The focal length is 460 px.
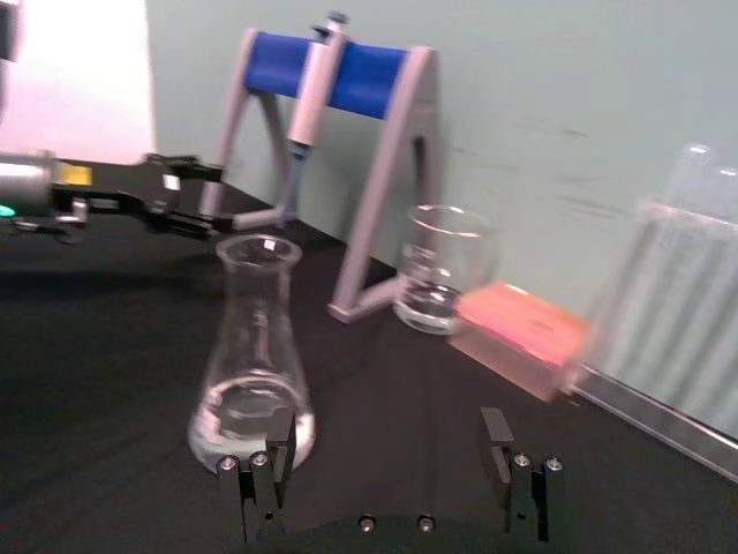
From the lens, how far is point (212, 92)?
2.773 ft

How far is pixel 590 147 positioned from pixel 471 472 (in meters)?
0.309

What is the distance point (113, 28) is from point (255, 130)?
0.433m

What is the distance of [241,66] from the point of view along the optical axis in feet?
1.917

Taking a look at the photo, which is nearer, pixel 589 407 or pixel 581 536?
pixel 581 536

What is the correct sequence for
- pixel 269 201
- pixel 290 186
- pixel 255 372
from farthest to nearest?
pixel 269 201 > pixel 290 186 > pixel 255 372

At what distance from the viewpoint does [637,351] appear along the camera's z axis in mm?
432

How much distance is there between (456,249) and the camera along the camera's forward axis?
441mm

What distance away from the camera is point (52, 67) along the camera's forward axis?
2.904 ft

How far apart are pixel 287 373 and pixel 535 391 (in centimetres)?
24.4

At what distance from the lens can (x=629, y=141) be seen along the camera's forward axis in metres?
0.397

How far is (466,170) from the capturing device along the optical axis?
20.42 inches

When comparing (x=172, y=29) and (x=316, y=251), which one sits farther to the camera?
(x=172, y=29)

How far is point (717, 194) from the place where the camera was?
1.176ft

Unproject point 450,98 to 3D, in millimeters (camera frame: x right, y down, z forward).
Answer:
(95, -201, 510)

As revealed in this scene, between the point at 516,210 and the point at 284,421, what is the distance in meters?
0.404

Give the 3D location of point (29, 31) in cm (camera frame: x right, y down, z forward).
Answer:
(-62.8, -45.9, 84.2)

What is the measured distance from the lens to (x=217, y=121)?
85.7 centimetres

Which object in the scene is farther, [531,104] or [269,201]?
[269,201]

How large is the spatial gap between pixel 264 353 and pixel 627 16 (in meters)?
0.398

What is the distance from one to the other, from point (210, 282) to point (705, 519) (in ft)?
1.613

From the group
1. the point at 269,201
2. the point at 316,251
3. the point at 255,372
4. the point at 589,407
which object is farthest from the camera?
the point at 269,201

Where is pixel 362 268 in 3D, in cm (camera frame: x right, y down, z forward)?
(-0.3, -0.9, 47.1)
